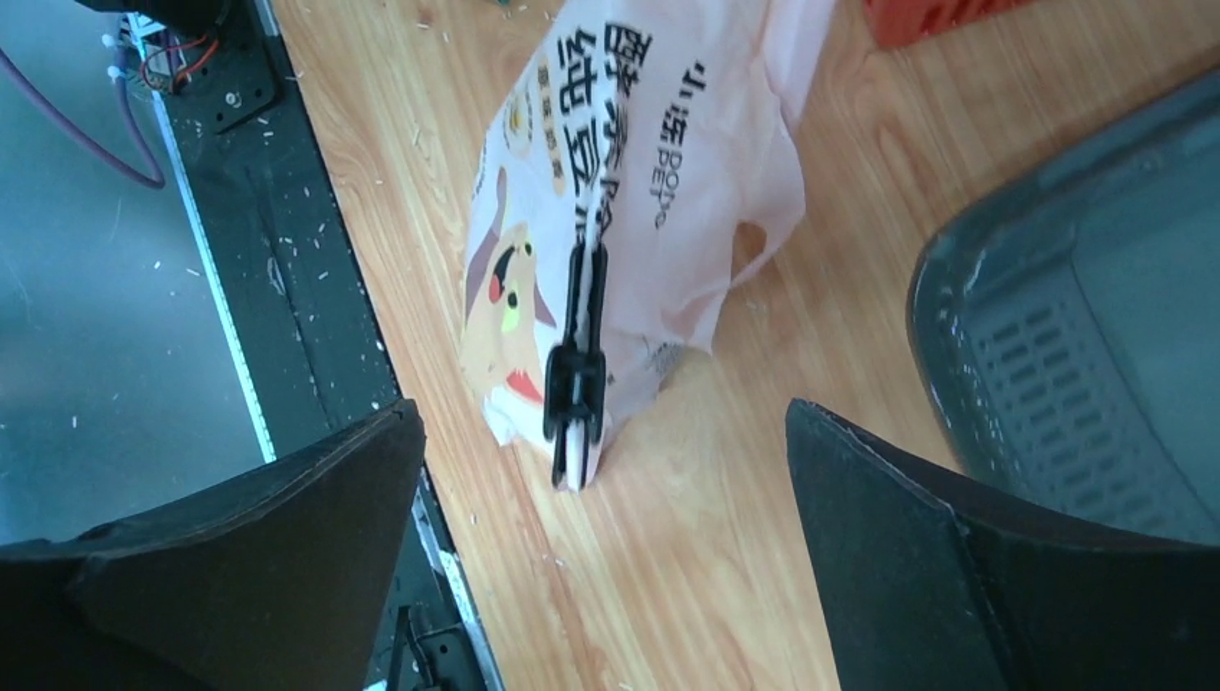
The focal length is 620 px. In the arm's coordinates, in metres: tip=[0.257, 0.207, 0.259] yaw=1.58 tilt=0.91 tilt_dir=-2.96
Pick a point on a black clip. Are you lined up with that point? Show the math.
Black clip: at (573, 399)
Spot straight below the gripper: (686, 375)
Error right in the picture: about -0.025 m
Error up in the picture: about -0.002 m
Picture right, in the arm's axes = (cos(yaw), sin(yaw)) = (cos(1.58), sin(1.58)) = (-0.009, 1.000)
Picture up, in the arm's axes = (-sin(yaw), cos(yaw)) = (-1.000, -0.009)
Move = error right * picture right + error up * picture up = -0.025 * (-0.009, 1.000) + (-0.002) * (-1.000, -0.009) = (0.002, -0.025) m
Goal = tip + move = (0.257, 0.207) + (0.002, -0.025) = (0.259, 0.182) m
Distance to move = sqrt(0.002^2 + (-0.025)^2) = 0.025 m
Lined up (within 0.02 m)? 0.025 >= 0.02, so no
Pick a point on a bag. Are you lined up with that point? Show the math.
Bag: at (638, 157)
Spot straight below the gripper: (686, 375)
Error right in the picture: about -0.002 m
Error up in the picture: about 0.091 m
Picture right, in the arm's axes = (cos(yaw), sin(yaw)) = (cos(1.58), sin(1.58)) = (-0.009, 1.000)
Picture up, in the arm's axes = (-sin(yaw), cos(yaw)) = (-1.000, -0.009)
Move = error right * picture right + error up * picture up = -0.002 * (-0.009, 1.000) + 0.091 * (-1.000, -0.009) = (-0.091, -0.003) m
Goal = tip + move = (0.257, 0.207) + (-0.091, -0.003) = (0.166, 0.204) m
Distance to move = sqrt((-0.091)^2 + (-0.003)^2) = 0.091 m
Lined up (within 0.02 m)? 0.091 >= 0.02, so no
